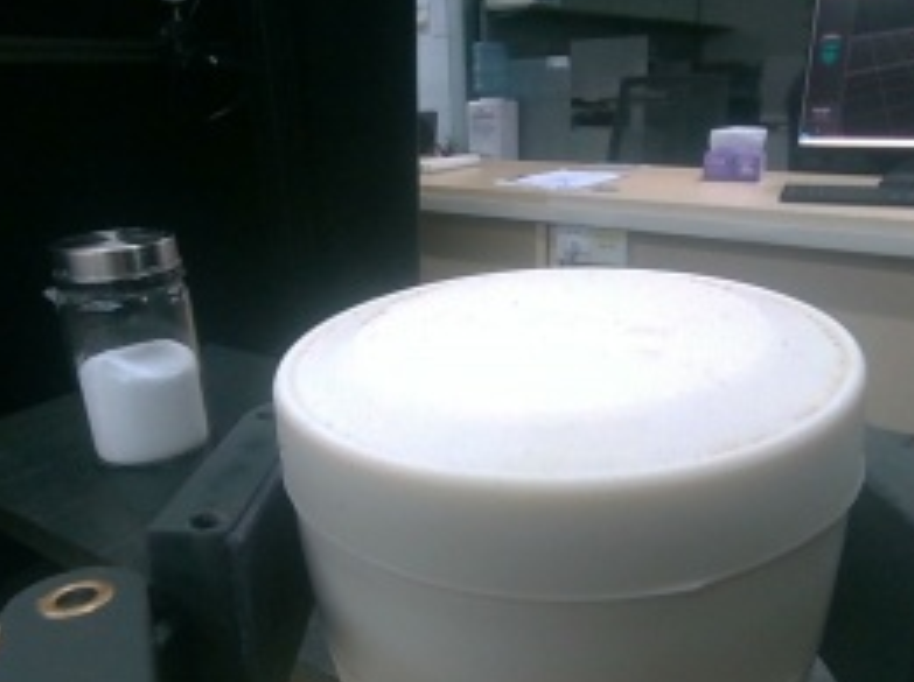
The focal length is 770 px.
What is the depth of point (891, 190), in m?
1.590
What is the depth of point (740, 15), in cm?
363.2
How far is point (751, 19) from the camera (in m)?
3.613
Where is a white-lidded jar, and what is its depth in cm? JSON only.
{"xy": [572, 435], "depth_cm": 6.3}
